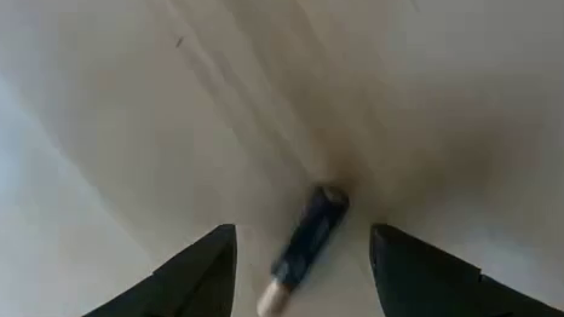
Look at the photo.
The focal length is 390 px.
distance between pixel (535,99) and the dark battery located at (305,248): 0.068 metres
pixel (271,174) z distance from camera: 0.107 metres
the dark battery located at (305,248) depth estimate: 0.108 metres
